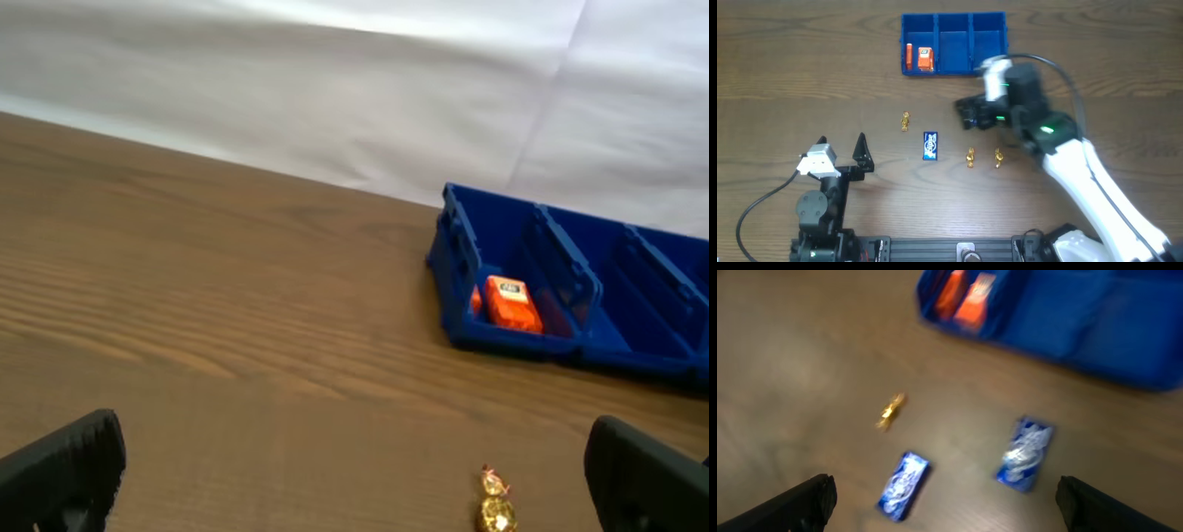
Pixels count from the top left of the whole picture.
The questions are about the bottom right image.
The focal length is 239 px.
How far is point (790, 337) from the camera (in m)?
0.463
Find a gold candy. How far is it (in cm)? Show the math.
Location: (890, 411)
Opposite edges: (880, 428), (902, 393)
Apparent span = √((902 - 880)² + (428 - 393)²) = 41 px
Physical span ≈ 6.1 cm
Depth = focal length · physical span / apparent span = 239 · 6.1 / 41 = 35.6 cm
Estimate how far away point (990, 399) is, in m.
0.312
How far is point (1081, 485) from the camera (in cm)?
8.6
